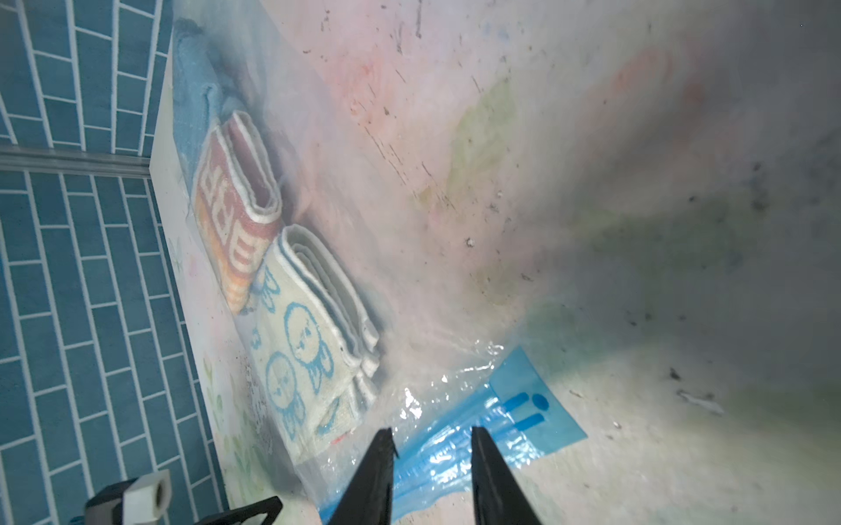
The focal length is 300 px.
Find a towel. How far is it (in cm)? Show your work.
Position in the image: (313, 341)
Opposite edges: (276, 239), (347, 431)
Apparent span = sqrt((347 - 276)^2 + (431 - 239)^2) = 205 px
True span ≈ 14.1 cm
Distance from the camera = focal length * true span / apparent span = 300 * 14.1 / 205 = 20.6 cm
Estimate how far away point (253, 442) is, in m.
0.42
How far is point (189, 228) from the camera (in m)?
0.49
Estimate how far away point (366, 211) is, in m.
0.19
